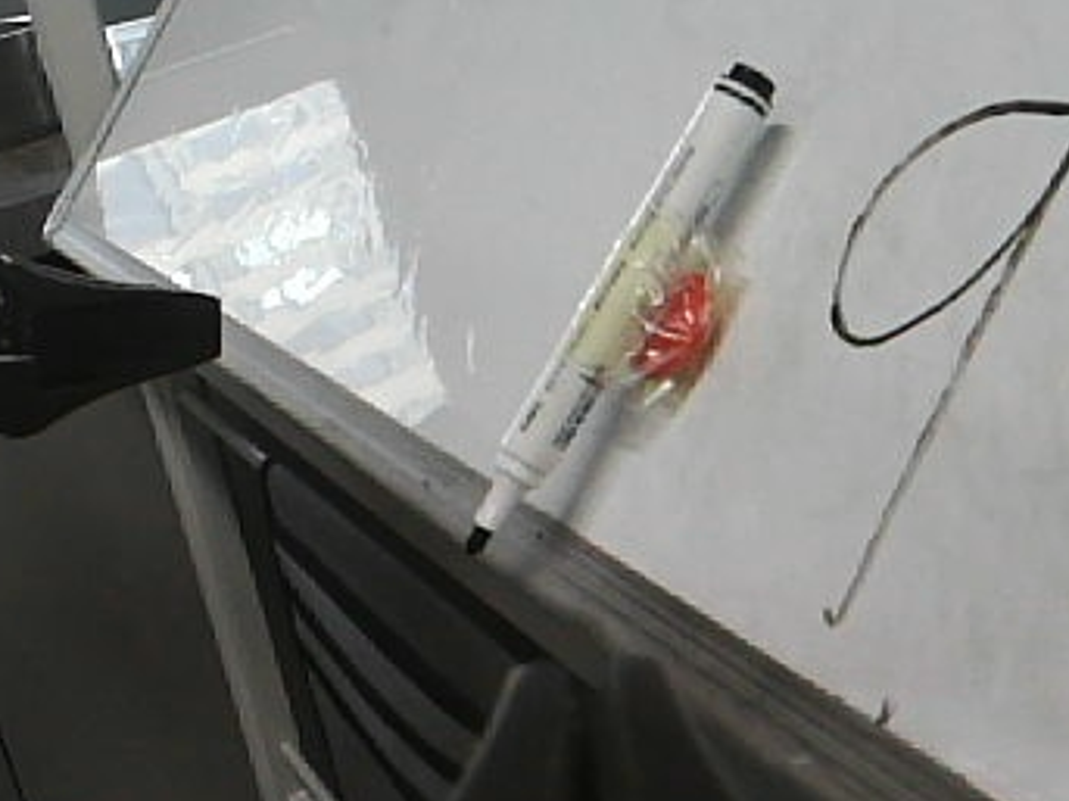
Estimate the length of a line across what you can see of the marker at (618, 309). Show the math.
Actual span ≈ 14.5 cm
Endpoints: (472, 553), (760, 75)
Span in the image = sqrt((760 - 472)^2 + (553 - 75)^2) = 558 px
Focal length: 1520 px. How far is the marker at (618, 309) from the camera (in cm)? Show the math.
Depth = focal length * actual span / span in the image = 1520 * 14.5 / 558 = 39.5 cm
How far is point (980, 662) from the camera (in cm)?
27.9
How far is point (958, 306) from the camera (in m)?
0.32
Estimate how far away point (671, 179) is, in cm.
39.3
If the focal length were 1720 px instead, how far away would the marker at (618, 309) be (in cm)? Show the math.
Depth = focal length * actual span / span in the image = 1720 * 14.5 / 558 = 44.7 cm
